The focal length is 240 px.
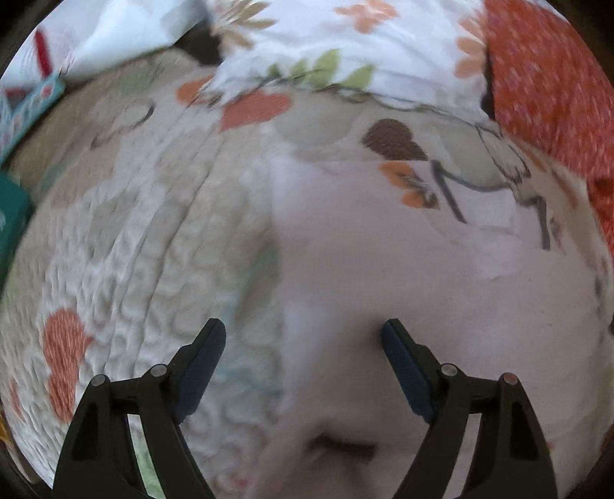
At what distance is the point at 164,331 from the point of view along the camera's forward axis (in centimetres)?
11.7

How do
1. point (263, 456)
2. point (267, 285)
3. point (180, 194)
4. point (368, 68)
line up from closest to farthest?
point (263, 456)
point (267, 285)
point (180, 194)
point (368, 68)

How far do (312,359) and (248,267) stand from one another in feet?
0.219

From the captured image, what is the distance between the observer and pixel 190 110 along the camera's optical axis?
0.727 ft

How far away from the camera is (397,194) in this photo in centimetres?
16.9

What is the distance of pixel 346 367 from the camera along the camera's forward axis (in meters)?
0.113

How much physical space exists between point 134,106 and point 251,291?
35.7cm

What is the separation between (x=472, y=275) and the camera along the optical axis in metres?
0.135

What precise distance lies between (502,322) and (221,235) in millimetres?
207

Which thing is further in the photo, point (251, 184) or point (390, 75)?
point (390, 75)

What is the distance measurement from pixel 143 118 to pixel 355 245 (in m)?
0.309

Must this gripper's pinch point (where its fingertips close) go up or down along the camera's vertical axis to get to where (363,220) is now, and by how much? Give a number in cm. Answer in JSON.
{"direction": "up", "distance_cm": 5.9}

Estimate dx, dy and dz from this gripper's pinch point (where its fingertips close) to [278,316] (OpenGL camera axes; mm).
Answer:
(-14, 2, 3)

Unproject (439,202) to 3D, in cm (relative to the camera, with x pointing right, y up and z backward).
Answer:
(11.0, 4.5, -16.7)

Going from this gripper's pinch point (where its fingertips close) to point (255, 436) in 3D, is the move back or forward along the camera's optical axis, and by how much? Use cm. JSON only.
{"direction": "back", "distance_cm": 3.9}

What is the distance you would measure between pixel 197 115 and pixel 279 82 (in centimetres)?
11.5

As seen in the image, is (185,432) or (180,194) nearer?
(185,432)

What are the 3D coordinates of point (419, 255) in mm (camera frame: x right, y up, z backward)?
(75, 1, -142)

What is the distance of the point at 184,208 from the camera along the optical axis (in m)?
0.159

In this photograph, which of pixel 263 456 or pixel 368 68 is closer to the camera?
pixel 263 456

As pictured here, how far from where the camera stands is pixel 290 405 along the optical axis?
10.3 centimetres

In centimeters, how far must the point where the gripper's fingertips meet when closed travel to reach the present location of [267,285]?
2.9

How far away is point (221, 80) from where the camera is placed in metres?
0.223

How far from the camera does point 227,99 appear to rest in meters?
0.222

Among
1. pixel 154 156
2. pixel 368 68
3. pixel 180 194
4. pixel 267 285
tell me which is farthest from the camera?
pixel 368 68

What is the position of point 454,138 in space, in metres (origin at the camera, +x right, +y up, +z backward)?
(0.182, 0.144, -0.218)

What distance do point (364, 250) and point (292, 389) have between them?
91mm
